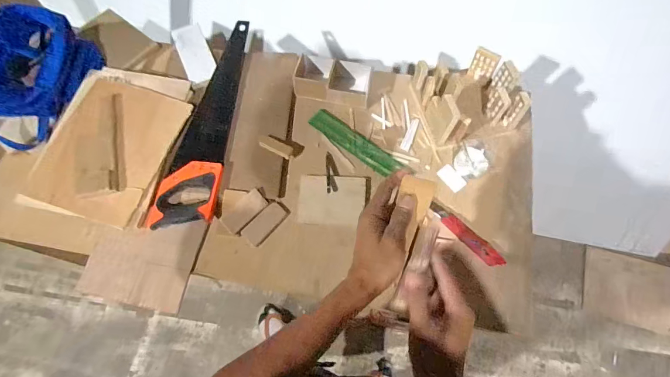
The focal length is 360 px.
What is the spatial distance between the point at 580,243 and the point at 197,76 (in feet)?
4.693

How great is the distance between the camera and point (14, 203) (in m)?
0.643

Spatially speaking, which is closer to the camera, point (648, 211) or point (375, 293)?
point (375, 293)

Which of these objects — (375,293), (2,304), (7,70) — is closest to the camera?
(375,293)

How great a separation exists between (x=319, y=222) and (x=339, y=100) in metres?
0.279

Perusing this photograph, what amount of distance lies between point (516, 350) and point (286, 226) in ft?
3.443

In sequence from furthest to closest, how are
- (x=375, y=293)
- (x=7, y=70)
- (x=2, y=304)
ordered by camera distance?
(x=2, y=304), (x=7, y=70), (x=375, y=293)

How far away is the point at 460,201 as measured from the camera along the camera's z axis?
0.724 metres

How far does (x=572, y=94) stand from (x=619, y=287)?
743 mm

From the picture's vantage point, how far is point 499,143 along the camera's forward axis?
74.0 centimetres

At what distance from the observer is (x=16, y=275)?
1.288 meters

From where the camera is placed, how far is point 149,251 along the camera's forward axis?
0.661 metres

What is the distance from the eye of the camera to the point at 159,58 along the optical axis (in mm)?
808

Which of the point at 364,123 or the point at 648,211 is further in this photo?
the point at 648,211

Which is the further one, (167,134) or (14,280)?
(14,280)

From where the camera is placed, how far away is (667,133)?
45.24 inches

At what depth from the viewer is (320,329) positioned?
1.263 ft

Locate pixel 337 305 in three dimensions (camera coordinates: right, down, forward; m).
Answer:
(0.002, 0.127, 0.392)

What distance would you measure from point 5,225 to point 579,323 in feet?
5.454

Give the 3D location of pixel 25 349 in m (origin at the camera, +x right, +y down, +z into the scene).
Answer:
(-1.086, 0.564, 1.271)

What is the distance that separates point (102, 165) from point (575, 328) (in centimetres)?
152.4

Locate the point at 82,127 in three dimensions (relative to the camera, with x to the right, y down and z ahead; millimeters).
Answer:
(-469, -114, 673)

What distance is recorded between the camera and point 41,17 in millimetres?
648
